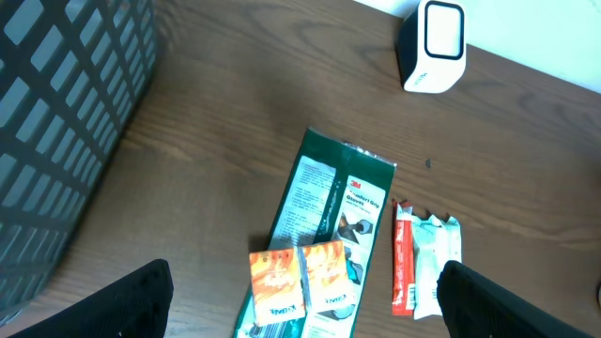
**Question:** how much to nudge the hand left or right for the green packet at (332, 203)
Answer in cm. No need to be exact. Format: JSON Use signs: + is right.
**Answer:** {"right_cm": 4}

**Question:** Report the horizontal and vertical correction that brings the gripper in line with the red packet at (404, 291). Answer in cm. No need to be exact. Format: JSON Positive means right and down.
**Answer:** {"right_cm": 13, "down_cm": 24}

**Question:** How far ahead of the fingertips is the green packet at (332, 203), measured along the gripper's pointing direction? Answer in cm. No need to be exact. Format: JSON
**Answer:** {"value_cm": 27}

**Question:** How far forward along the gripper's axis does the red packet at (404, 291) sit relative to the gripper's fingertips? Answer in cm. No need to be exact. Format: JSON
**Answer:** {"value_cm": 22}

